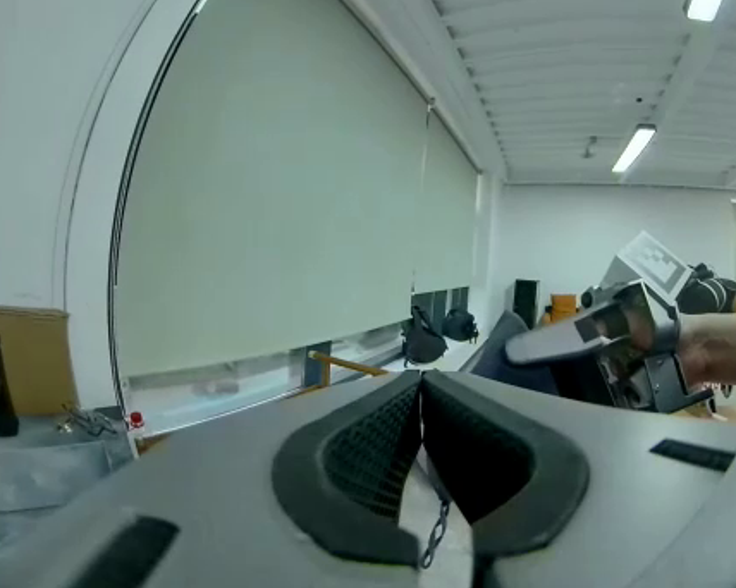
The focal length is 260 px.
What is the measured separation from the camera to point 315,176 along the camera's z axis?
113.5cm

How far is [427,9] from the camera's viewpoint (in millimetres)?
1131

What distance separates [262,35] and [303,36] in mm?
258

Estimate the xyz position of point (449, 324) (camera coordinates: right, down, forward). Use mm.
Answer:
(860, 340, 2708)

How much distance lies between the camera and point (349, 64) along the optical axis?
116.7 cm

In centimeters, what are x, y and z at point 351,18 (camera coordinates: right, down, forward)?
(-19.2, -168.5, 108.0)

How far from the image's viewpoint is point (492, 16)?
1.052 metres

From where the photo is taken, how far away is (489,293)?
357.0 cm

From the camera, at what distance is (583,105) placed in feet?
5.194

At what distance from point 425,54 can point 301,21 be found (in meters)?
1.190

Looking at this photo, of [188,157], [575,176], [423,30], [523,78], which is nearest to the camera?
[188,157]

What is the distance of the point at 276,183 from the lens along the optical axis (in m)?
0.988

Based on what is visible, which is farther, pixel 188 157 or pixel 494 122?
pixel 494 122

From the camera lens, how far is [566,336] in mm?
171

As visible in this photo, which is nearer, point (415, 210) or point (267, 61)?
point (267, 61)

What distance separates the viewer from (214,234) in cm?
83.8

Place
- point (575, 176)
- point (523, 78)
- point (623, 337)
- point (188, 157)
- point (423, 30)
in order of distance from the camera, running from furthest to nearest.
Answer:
point (575, 176) > point (523, 78) > point (423, 30) > point (188, 157) > point (623, 337)

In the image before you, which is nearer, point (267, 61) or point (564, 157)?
point (267, 61)

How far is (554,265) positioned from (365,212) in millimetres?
3389

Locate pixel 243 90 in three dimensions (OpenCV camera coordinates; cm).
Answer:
(-51.9, -74.6, 78.5)

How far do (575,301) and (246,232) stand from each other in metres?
4.059

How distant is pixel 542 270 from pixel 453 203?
2.065m

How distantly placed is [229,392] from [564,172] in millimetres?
4793
